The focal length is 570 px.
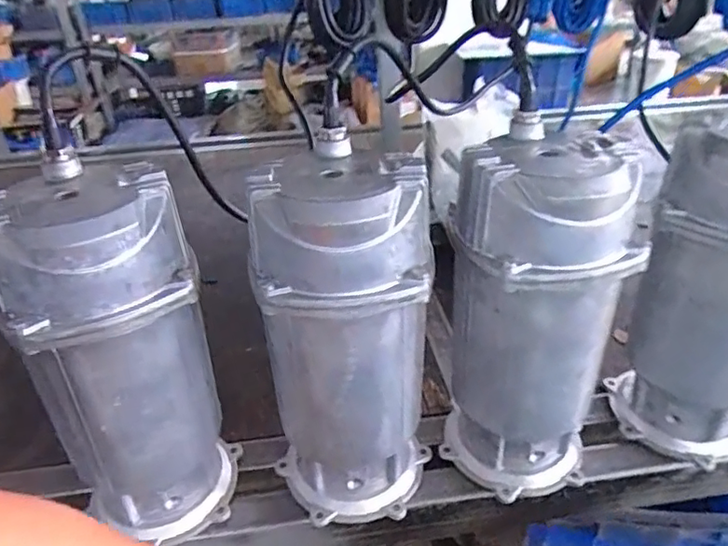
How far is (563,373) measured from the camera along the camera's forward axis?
0.431 meters

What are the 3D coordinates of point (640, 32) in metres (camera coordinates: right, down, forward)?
(0.348, -0.303, 0.717)

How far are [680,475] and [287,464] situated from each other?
370mm

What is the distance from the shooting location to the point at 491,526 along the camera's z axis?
0.544m

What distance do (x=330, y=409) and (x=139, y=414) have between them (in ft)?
0.447

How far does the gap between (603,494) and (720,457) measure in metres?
0.109

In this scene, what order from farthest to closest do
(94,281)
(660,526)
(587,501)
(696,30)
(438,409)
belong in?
(660,526)
(696,30)
(438,409)
(587,501)
(94,281)

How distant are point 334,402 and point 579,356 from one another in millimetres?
188

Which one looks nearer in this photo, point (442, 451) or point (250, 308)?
point (442, 451)

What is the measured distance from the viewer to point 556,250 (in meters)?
0.379

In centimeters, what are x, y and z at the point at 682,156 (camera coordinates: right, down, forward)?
(24.9, -9.1, 44.6)

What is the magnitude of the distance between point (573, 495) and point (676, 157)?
0.308 m

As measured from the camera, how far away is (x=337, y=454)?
17.85 inches

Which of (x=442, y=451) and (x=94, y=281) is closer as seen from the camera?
(x=94, y=281)

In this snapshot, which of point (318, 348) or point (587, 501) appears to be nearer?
point (318, 348)

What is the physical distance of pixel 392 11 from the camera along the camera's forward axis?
0.682 m

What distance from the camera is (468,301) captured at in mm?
432

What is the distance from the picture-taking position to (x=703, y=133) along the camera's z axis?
0.431 meters

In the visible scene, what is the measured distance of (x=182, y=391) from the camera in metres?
0.426

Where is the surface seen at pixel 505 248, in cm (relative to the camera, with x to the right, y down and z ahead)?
(9.8, -1.7, 39.4)

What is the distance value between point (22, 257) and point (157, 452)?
0.181 meters

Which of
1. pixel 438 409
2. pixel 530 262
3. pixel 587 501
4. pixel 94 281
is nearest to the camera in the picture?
pixel 94 281

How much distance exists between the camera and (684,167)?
44.2 cm
